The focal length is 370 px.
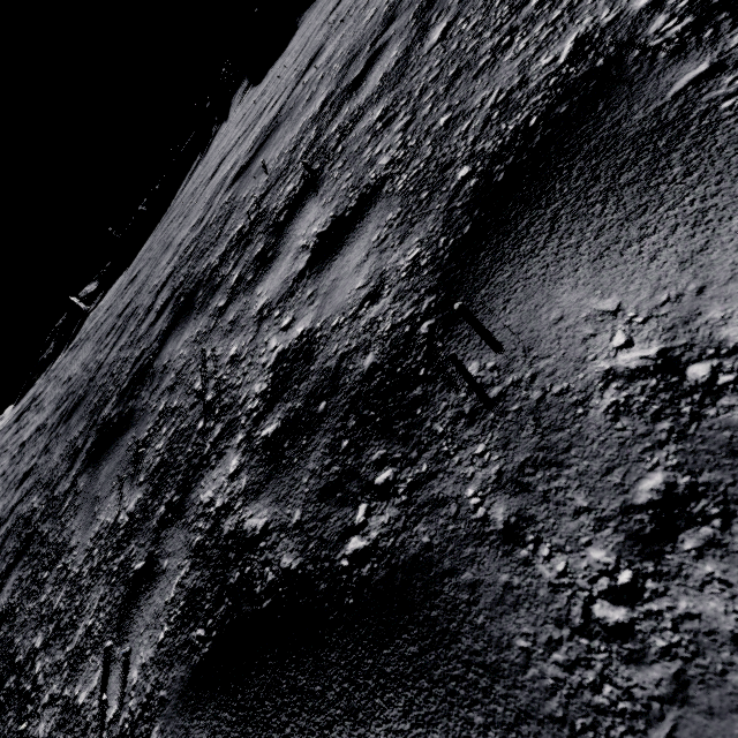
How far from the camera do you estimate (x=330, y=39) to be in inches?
203

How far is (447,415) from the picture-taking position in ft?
3.52

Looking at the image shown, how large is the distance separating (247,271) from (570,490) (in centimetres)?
300

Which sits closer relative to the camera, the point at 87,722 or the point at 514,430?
the point at 514,430

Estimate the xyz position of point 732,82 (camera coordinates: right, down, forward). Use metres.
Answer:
(0.88, -0.69, 0.89)

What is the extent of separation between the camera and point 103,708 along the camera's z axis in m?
1.80

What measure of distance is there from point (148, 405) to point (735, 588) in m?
4.15

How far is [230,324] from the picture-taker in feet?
9.47

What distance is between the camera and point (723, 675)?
0.54 metres

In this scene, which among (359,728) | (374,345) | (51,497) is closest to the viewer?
(359,728)

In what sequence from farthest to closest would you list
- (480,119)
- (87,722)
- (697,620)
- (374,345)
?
(87,722)
(480,119)
(374,345)
(697,620)

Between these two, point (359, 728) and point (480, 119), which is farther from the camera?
point (480, 119)

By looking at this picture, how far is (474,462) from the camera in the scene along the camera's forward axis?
0.95 m

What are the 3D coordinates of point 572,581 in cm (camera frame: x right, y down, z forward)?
(39, 41, 71)

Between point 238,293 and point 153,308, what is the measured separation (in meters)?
3.52

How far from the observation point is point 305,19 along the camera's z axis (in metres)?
14.0

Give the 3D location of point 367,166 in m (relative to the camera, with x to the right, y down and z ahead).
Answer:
(-0.01, -1.24, 2.26)

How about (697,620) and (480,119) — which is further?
(480,119)

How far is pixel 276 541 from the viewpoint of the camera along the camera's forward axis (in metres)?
1.39

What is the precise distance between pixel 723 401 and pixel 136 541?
9.68ft

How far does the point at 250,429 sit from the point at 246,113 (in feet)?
38.1

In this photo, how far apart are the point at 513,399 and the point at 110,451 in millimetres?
4435

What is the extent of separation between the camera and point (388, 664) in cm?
90
